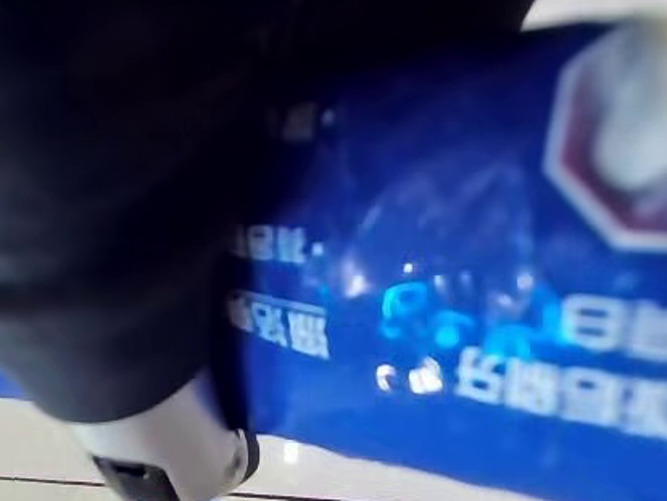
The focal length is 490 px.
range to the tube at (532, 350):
0.059 m
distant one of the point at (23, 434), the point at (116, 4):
The point at (23, 434)
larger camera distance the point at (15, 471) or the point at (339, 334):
The point at (15, 471)
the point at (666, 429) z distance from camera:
0.055 m
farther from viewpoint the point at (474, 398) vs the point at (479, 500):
The point at (479, 500)
